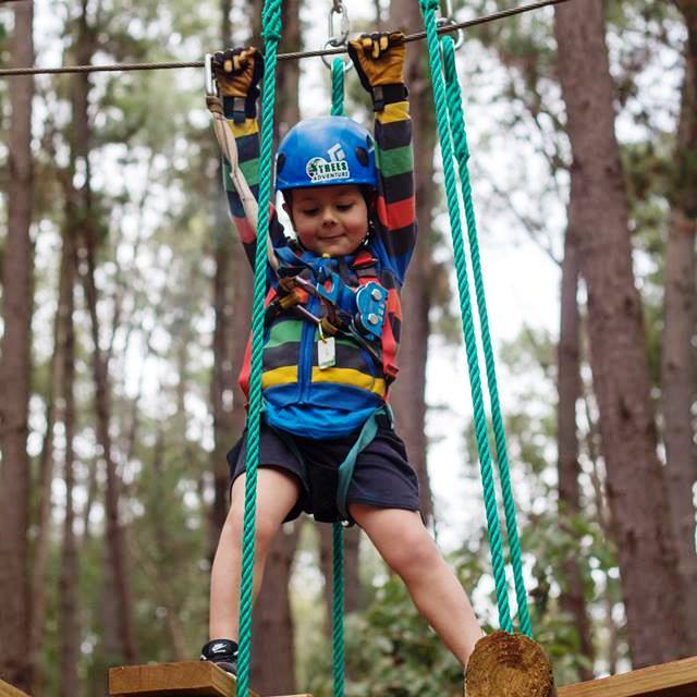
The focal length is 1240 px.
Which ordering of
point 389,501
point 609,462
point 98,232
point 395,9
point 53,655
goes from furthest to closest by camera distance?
point 53,655
point 98,232
point 395,9
point 609,462
point 389,501

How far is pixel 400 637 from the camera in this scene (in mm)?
6000

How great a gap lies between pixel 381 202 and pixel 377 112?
0.24 meters

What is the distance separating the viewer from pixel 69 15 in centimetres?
1398

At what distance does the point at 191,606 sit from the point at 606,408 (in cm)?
1456

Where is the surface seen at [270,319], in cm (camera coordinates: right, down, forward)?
(-20, -7, 319)

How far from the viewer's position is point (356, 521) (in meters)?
3.01

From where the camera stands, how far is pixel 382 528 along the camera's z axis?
2.96 meters

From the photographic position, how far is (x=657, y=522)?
617 cm

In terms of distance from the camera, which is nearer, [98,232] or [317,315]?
[317,315]

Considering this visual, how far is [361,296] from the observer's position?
3.09 meters

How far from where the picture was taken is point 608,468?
20.4 ft

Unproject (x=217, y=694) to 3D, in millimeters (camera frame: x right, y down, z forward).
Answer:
(-251, 661, 2373)

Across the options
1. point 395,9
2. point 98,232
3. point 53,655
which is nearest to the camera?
point 395,9

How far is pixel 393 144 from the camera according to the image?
3266mm

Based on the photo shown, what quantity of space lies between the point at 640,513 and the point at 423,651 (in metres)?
1.28

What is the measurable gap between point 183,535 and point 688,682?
18.0 metres

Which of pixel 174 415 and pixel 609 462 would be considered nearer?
pixel 609 462

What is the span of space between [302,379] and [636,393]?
360 cm

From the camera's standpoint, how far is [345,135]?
3.22 meters

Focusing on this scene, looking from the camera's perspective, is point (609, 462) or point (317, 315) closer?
point (317, 315)

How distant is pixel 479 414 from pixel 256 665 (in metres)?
6.39

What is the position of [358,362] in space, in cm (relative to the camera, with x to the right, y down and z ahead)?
(3, 3, 308)
